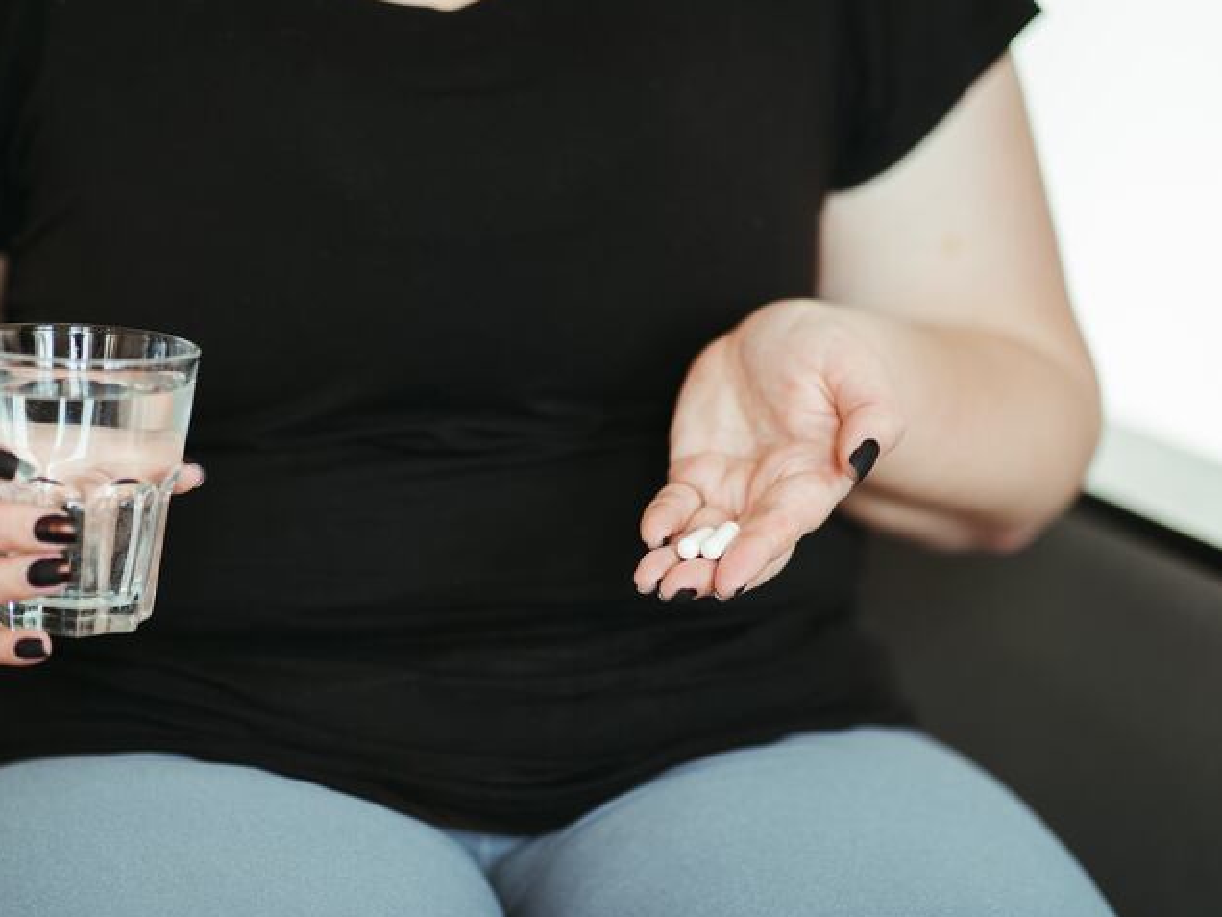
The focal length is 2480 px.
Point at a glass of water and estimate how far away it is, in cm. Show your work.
Pixel: (85, 454)
Edges: (62, 323), (112, 631)
Size in the image = sqrt((112 - 62)**2 + (631 - 323)**2) = 312 px
True size ~ 10.5 cm
Depth = focal length * true size / size in the image = 2480 * 10.5 / 312 = 83.5 cm
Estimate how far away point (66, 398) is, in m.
0.82
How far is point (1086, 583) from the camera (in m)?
1.13
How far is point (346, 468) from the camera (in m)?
1.01
